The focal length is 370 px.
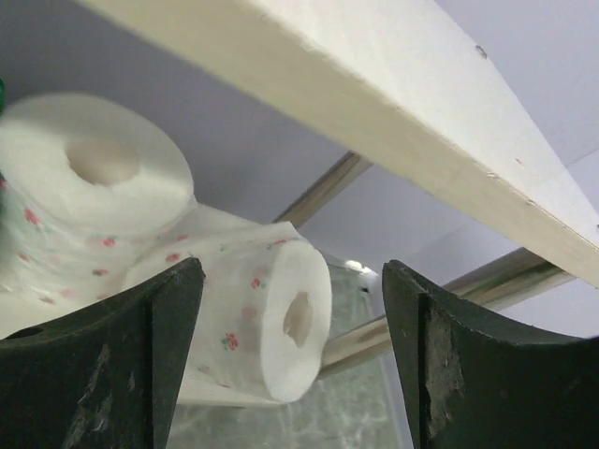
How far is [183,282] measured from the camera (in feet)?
0.40

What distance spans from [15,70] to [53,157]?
192mm

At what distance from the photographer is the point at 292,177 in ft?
1.51

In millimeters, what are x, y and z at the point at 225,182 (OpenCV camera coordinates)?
(-101, -48, 458)

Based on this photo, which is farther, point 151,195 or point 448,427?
point 151,195

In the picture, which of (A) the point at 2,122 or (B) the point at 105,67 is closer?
(A) the point at 2,122

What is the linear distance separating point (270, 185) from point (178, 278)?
0.36m

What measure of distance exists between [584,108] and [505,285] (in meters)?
0.33

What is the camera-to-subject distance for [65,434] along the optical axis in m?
0.07

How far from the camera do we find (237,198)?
48.2 centimetres

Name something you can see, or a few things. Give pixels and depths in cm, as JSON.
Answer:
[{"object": "top board", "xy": [374, 112], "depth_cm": 8.0}]

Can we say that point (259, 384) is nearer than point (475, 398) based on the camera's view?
No

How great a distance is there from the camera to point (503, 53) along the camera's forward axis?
1.125ft

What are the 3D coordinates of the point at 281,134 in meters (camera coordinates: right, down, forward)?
(-0.028, -0.097, 0.410)

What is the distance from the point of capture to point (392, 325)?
0.441 ft

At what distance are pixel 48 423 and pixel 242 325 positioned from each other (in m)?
0.15

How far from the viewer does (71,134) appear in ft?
0.70

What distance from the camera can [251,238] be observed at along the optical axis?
24.6 cm
